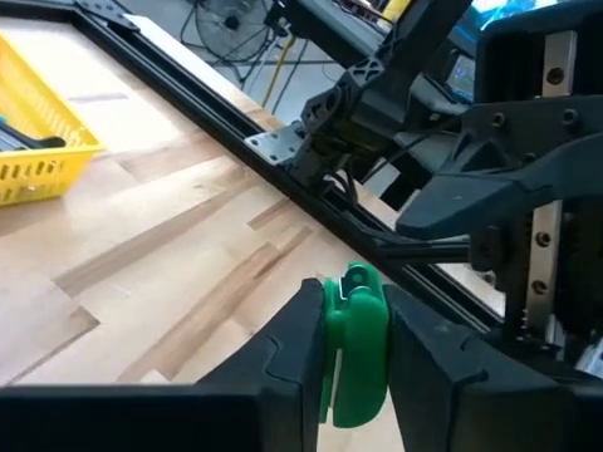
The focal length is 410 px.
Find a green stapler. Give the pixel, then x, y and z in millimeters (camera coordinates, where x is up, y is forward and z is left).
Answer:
(352, 342), at (-25, 88, -11)

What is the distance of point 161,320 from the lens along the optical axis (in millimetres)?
286

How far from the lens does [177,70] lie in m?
0.563

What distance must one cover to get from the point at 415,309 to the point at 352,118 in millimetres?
359

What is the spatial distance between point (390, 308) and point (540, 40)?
0.124 m

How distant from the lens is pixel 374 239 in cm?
49.0

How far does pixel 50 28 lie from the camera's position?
0.503 meters

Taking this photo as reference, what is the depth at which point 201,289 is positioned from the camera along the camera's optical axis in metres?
0.326

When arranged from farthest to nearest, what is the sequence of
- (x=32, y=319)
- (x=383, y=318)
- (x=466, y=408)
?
(x=32, y=319)
(x=383, y=318)
(x=466, y=408)

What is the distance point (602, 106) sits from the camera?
4.75 inches

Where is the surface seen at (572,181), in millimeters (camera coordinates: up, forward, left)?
(14, 124, -85)

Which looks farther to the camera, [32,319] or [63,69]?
[63,69]

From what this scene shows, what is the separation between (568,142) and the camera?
0.129m

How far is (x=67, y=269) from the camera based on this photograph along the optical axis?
10.95 inches

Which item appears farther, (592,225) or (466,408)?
(592,225)

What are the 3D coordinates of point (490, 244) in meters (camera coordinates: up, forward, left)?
(-0.008, 0.178, -0.085)

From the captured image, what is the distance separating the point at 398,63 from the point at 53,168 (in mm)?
317

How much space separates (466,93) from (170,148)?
0.637 meters
